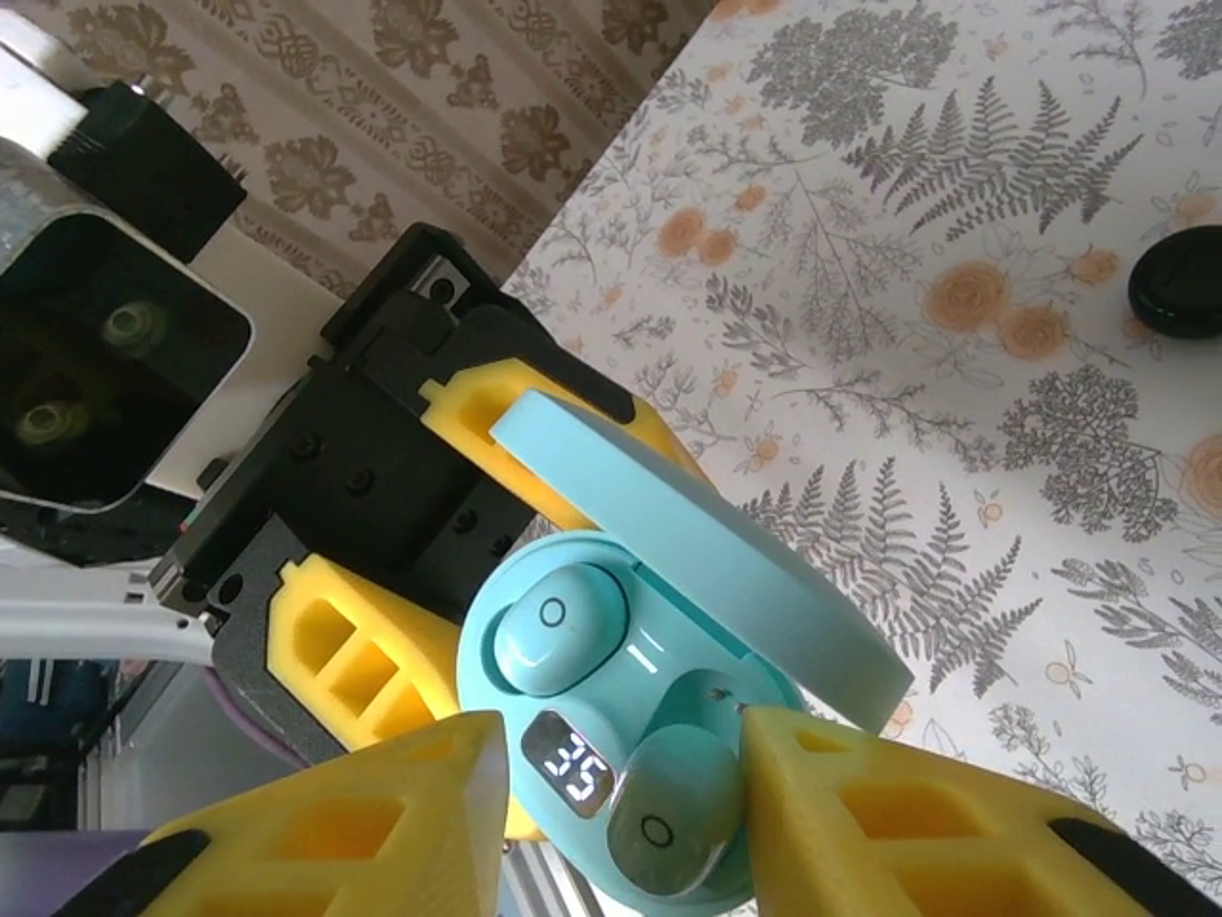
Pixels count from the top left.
**Grasp planning: width of the earbud @ (566, 625)? Reply in plain English.**
To grasp the earbud @ (566, 625), the gripper must open about 1.5 centimeters.

**From the camera's point of view, is the earbud @ (566, 625) or the small round glossy black disc @ (1177, 276) farther away? Reply in plain English.**
Of the small round glossy black disc @ (1177, 276) and the earbud @ (566, 625), the more remote from the camera is the small round glossy black disc.

**Measure the straight-line distance from the small round glossy black disc @ (1177, 276) to the earbud @ (566, 625). Reply in plain English.**
distance from the small round glossy black disc @ (1177, 276) to the earbud @ (566, 625) is roughly 33.0 centimeters

